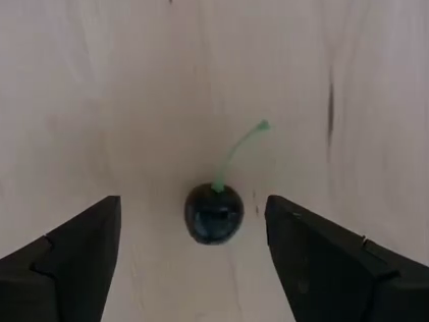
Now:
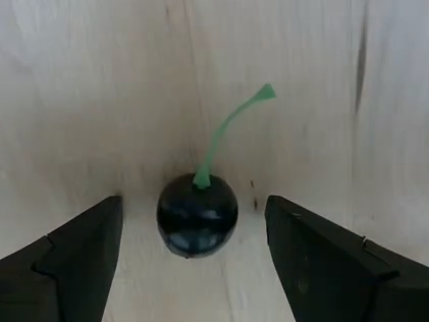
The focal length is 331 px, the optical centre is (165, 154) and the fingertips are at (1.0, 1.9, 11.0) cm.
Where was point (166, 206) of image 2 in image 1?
[191, 205]
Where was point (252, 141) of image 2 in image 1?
[254, 161]
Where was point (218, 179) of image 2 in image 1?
[229, 187]
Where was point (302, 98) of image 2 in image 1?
[289, 131]
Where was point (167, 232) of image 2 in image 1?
[192, 224]
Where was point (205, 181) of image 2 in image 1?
[220, 187]
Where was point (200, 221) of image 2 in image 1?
[217, 214]
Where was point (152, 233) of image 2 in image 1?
[179, 225]
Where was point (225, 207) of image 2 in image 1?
[235, 205]
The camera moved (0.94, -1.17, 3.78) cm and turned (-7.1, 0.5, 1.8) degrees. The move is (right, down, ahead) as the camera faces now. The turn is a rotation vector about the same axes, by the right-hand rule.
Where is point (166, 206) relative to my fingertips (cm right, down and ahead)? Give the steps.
In image 1: (191, 205)
Lens distortion: small
With the camera's turn undone = (191, 205) rotated by (7.1, -0.5, -1.8) degrees = (189, 163)
Parallax in y = 163 - 206 = -43 px
Pixels from centre = 163 - 154 = 9 px
Depth = (focal length × move down - pixels from centre × move ahead) / parallax = (331 × (-1.17) - 9 × 3.78) / (-43) = (-387.27 - 34.02) / (-43) = -421.29 / (-43) = 9.8 cm
Right of the camera = (x - centre x) × depth / focal length = (166 - 165) × 9.8 / 331 = 0.0 cm
Down from the camera = (y - centre y) × depth / focal length = (206 - 154) × 9.8 / 331 = 1.5 cm
Offset = (right, down, depth) - fingertips = (0.0, 1.5, 9.8) - (1.0, 1.9, 11.0) = (-1.0, -0.4, -1.2) cm
Between the fingers? yes
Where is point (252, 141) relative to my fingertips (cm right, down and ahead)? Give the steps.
In image 1: (254, 161)
Lens distortion: small
With the camera's turn undone = (254, 161) rotated by (7.1, -0.5, -1.8) degrees = (251, 117)
Parallax in y = 117 - 141 = -24 px
Pixels from centre = 117 - 154 = -37 px
Depth = (focal length × move down - pixels from centre × move ahead) / parallax = (331 × (-1.17) - (-37) × 3.78) / (-24) = (-387.27 - (-139.86)) / (-24) = -247.41 / (-24) = 10.3 cm
Right of the camera = (x - centre x) × depth / focal length = (252 - 165) × 10.3 / 331 = 2.7 cm
Down from the camera = (y - centre y) × depth / focal length = (141 - 154) × 10.3 / 331 = -0.4 cm
Offset = (right, down, depth) - fingertips = (2.7, -0.4, 10.3) - (1.0, 1.9, 11.0) = (1.7, -2.3, -0.7) cm
Between the fingers? no
